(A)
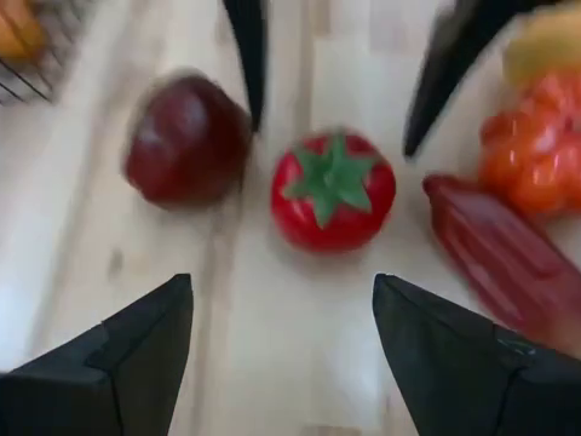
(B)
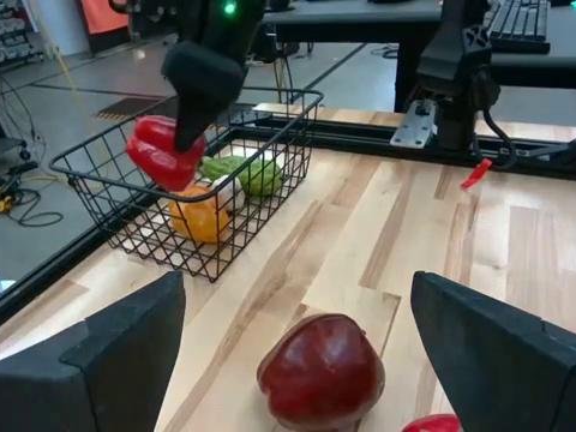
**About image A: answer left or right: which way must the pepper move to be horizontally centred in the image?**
Left

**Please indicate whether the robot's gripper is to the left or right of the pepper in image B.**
Right

